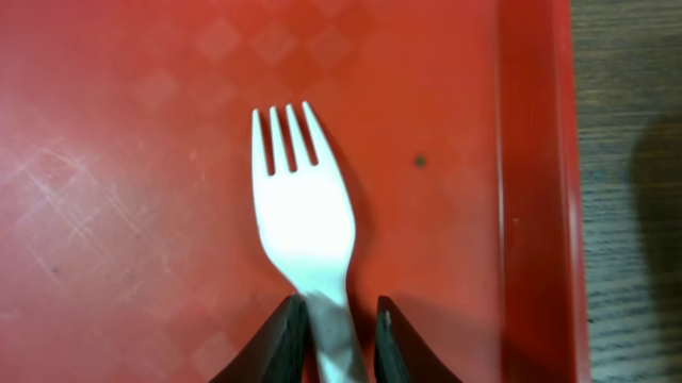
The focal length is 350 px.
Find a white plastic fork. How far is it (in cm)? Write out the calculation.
Pixel: (302, 201)
Opposite edges: (266, 252), (353, 238)
Apparent size = √((353 - 266)² + (252 - 238)²) = 88 px
True size ≈ 2.4 cm
Distance = focal length · true size / apparent size = 350 · 2.4 / 88 = 9.5 cm
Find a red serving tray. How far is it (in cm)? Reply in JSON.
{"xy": [143, 287], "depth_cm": 9.9}
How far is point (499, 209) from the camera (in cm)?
10.8
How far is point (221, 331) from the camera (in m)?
0.098
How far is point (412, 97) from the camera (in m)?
0.112
